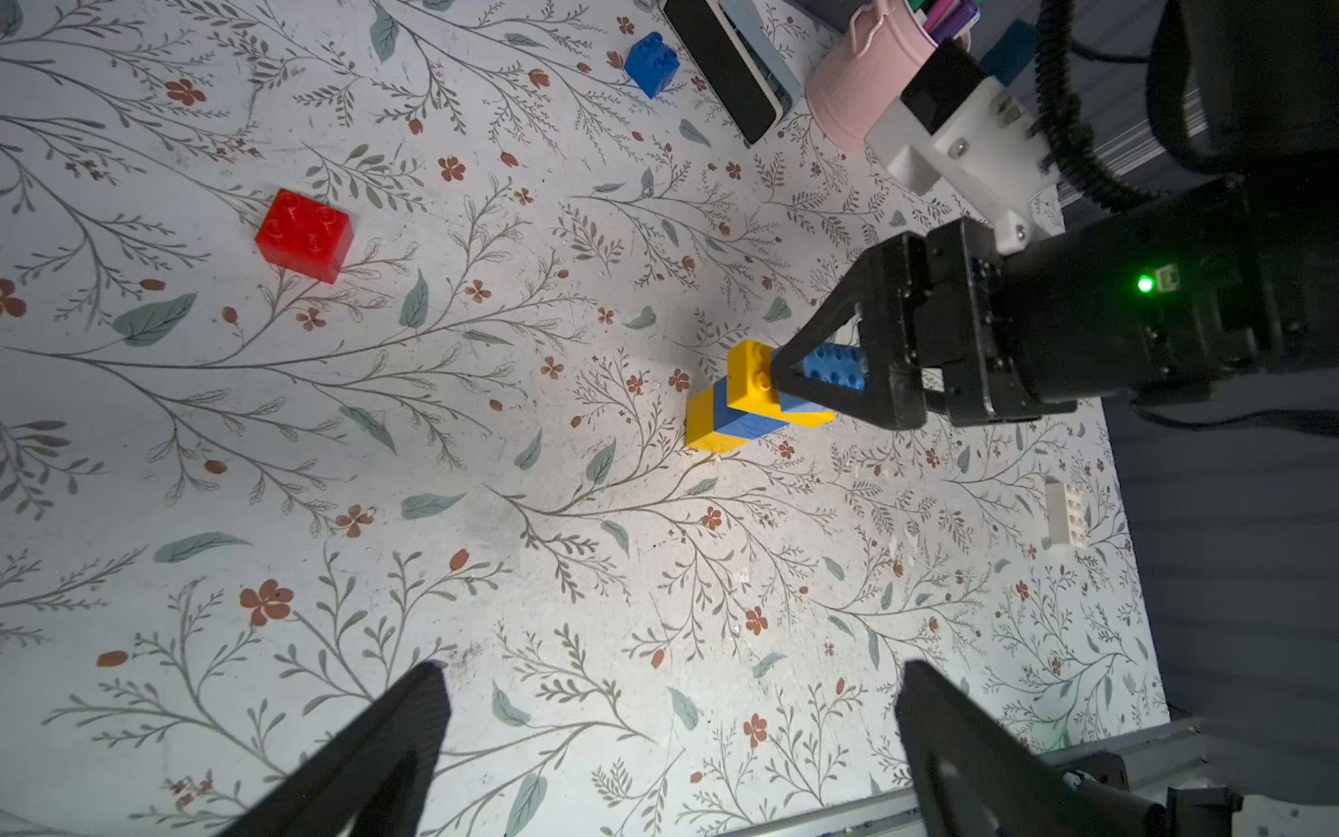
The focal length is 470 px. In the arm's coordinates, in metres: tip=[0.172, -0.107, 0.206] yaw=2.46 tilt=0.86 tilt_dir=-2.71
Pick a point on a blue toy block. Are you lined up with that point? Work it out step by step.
Blue toy block: pixel (653, 62)
Going straight down, the gripper lands at: (510, 606)
Gap right in the image ≈ 0.075 m
Gap up in the image ≈ 0.383 m
Image right, in the arm's axes = (cos(yaw), sin(yaw)) = (cos(2.46), sin(2.46)) = (-0.777, 0.630)
Image up, in the arm's axes = (-sin(yaw), cos(yaw)) = (-0.630, -0.777)
Move = gap right × image right + gap up × image up = 0.075 × (-0.777, 0.630) + 0.383 × (-0.630, -0.777) = (-0.300, -0.250) m
Target = tip + move = (0.172, -0.107) + (-0.300, -0.250) = (-0.128, -0.357) m
Distance to move = √((-0.300)² + (-0.250)²) = 0.391 m
Lined up (within 0.02 m)? 0.391 ≥ 0.02, so no
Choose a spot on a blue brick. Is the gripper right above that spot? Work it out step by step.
Blue brick: pixel (834, 364)
Going straight down, the gripper lands at: (510, 606)
Gap right in the image ≈ 0.111 m
Gap up in the image ≈ 0.103 m
Image right, in the arm's axes = (cos(yaw), sin(yaw)) = (cos(2.46), sin(2.46)) = (-0.777, 0.630)
Image up, in the arm's axes = (-sin(yaw), cos(yaw)) = (-0.630, -0.777)
Move = gap right × image right + gap up × image up = 0.111 × (-0.777, 0.630) + 0.103 × (-0.630, -0.777) = (-0.151, -0.010) m
Target = tip + move = (0.172, -0.107) + (-0.151, -0.010) = (0.021, -0.117) m
Distance to move = √((-0.151)² + (-0.010)²) = 0.151 m
Lined up (within 0.02 m)? 0.151 ≥ 0.02, so no
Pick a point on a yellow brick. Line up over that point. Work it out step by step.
Yellow brick: pixel (699, 437)
Going straight down, the gripper lands at: (510, 606)
Gap right in the image ≈ 0.113 m
Gap up in the image ≈ 0.098 m
Image right, in the arm's axes = (cos(yaw), sin(yaw)) = (cos(2.46), sin(2.46)) = (-0.777, 0.630)
Image up, in the arm's axes = (-sin(yaw), cos(yaw)) = (-0.630, -0.777)
Move = gap right × image right + gap up × image up = 0.113 × (-0.777, 0.630) + 0.098 × (-0.630, -0.777) = (-0.150, -0.005) m
Target = tip + move = (0.172, -0.107) + (-0.150, -0.005) = (0.022, -0.112) m
Distance to move = √((-0.150)² + (-0.005)²) = 0.150 m
Lined up to begin with (within 0.02 m)? 0.150 ≥ 0.02, so no
